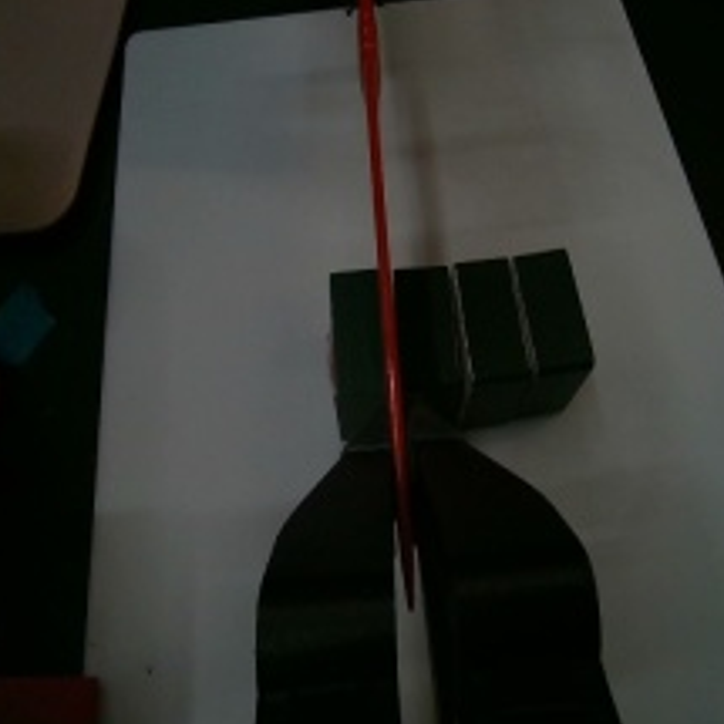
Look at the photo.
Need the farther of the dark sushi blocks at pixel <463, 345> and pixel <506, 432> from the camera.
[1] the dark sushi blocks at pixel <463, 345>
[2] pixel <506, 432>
2
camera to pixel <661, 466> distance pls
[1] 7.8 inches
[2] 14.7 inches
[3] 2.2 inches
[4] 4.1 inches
1
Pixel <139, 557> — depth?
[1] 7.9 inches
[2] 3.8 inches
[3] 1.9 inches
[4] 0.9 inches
1
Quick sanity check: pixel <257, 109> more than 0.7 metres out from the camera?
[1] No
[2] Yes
1
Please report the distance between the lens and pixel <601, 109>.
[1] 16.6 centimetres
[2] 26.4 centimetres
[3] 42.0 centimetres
2
